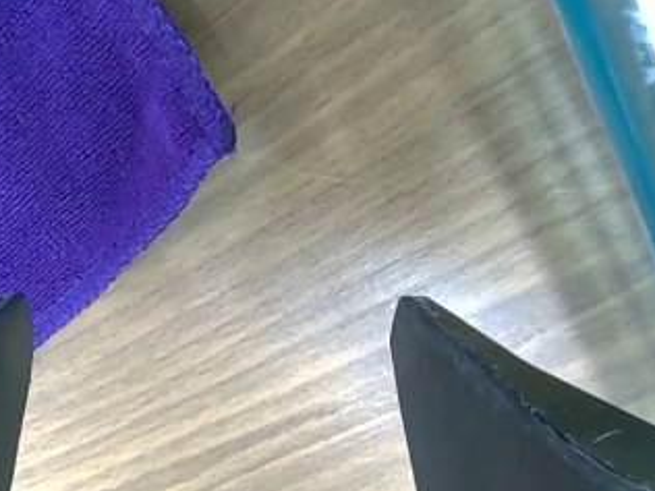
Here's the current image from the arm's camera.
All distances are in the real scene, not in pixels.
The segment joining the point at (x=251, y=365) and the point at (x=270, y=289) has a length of 2.2cm.
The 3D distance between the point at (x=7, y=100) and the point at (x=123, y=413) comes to 8.4cm.
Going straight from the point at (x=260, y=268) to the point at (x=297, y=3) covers 5.7cm.
